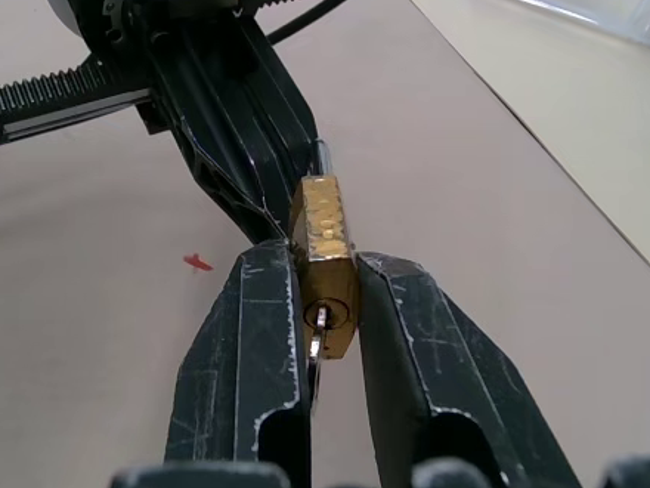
Of pixel column 148, row 110 and the brass padlock at column 321, row 253, the camera is closer to the brass padlock at column 321, row 253.
In this image, the depth of the silvery key at column 321, row 326 is roughly 3.8 inches.
Between pixel column 469, row 17 and pixel column 612, row 450, the one closer to the camera is pixel column 612, row 450.
Ranking pixel column 641, row 290 and pixel column 491, row 108 by depth, the farther comes out as pixel column 491, row 108.
Between pixel column 529, row 68 and pixel column 127, row 457, the one that lies farther from the camera is pixel column 529, row 68.
From the brass padlock at column 321, row 253 to the silvery key at column 321, row 326 it is 0.5 inches.
